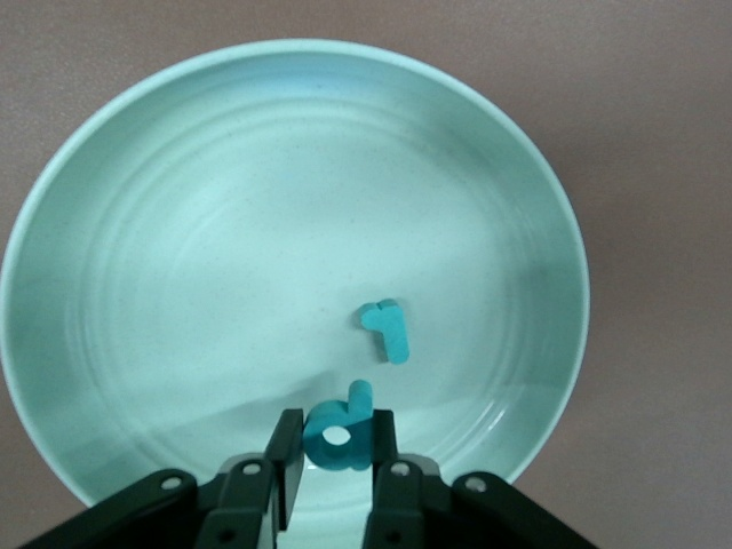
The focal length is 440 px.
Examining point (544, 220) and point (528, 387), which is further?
point (528, 387)

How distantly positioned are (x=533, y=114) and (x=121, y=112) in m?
0.138

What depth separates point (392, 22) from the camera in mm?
149

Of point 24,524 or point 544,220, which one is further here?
point 24,524

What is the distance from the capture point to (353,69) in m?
0.134

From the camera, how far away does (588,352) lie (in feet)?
0.653

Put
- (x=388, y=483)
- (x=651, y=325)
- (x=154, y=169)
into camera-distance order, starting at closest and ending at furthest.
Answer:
(x=388, y=483) → (x=154, y=169) → (x=651, y=325)

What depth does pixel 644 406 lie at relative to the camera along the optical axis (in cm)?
21.3

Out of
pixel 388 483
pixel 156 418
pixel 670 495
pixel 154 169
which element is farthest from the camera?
pixel 670 495

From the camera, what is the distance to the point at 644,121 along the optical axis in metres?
0.171

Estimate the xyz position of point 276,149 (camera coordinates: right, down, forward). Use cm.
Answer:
(-3.2, -4.3, 15.1)

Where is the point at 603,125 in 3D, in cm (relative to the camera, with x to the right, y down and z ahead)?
(9.0, -5.8, 16.9)

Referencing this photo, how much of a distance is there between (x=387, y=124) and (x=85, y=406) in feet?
0.481

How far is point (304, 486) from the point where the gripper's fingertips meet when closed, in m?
0.045

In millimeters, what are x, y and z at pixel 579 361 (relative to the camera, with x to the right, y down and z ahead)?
(80, 33, 168)

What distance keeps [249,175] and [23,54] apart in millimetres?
77

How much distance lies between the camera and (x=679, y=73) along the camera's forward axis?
0.168m

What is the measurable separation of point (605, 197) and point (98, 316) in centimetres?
19.8

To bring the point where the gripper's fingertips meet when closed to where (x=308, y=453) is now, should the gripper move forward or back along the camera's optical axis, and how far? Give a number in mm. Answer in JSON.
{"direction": "back", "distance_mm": 19}

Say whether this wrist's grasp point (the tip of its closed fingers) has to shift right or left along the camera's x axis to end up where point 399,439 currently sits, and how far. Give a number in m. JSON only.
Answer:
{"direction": "right", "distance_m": 0.024}

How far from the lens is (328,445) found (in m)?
0.144

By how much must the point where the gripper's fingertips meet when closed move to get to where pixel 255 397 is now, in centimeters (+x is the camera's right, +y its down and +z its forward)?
(-3.5, -1.1, 1.4)

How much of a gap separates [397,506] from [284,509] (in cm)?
4.3

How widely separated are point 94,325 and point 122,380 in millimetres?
24

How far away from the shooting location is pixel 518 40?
15.6cm

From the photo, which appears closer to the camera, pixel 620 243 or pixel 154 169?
pixel 154 169

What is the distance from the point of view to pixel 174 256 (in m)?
0.157
